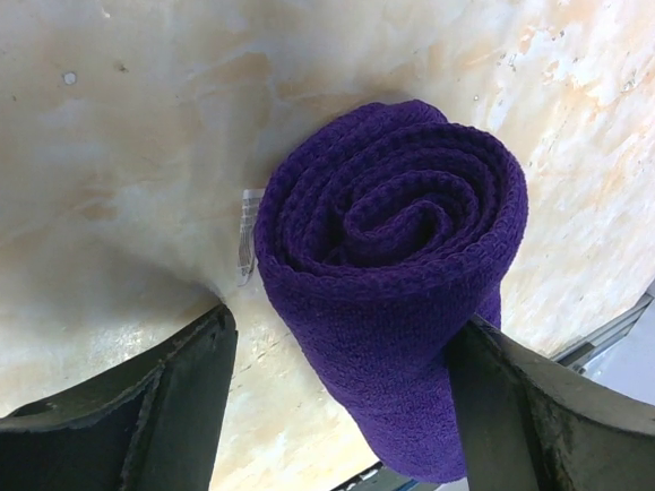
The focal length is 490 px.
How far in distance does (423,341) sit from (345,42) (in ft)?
0.255

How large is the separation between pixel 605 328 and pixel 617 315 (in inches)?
0.87

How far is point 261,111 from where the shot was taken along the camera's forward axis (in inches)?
4.73

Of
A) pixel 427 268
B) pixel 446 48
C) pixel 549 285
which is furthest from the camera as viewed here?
pixel 549 285

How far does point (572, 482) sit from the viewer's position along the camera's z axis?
67mm

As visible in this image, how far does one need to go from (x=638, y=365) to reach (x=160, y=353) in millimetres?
845

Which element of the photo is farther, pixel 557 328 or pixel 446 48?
pixel 557 328

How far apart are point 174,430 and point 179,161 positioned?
0.193 feet

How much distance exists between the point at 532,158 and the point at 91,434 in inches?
8.36

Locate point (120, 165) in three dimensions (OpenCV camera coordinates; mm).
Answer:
(-44, -17, 106)

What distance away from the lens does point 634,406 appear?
75 mm

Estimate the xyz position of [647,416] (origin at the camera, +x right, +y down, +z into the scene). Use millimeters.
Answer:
(46, 25, 68)

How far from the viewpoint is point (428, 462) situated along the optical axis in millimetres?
174

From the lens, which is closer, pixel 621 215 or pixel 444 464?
pixel 444 464

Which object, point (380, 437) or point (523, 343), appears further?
point (523, 343)

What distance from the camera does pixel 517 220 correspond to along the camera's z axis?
11.6cm

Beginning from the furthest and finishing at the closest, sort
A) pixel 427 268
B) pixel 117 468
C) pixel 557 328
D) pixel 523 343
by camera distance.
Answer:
pixel 557 328, pixel 523 343, pixel 427 268, pixel 117 468

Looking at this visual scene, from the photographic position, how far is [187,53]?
101 mm

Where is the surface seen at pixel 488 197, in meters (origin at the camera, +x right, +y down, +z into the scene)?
(0.040, -0.012, 0.122)

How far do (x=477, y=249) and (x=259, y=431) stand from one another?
13.7cm

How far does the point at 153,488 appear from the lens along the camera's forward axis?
0.277 ft

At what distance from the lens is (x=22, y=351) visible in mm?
115

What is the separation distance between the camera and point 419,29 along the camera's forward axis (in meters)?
0.137
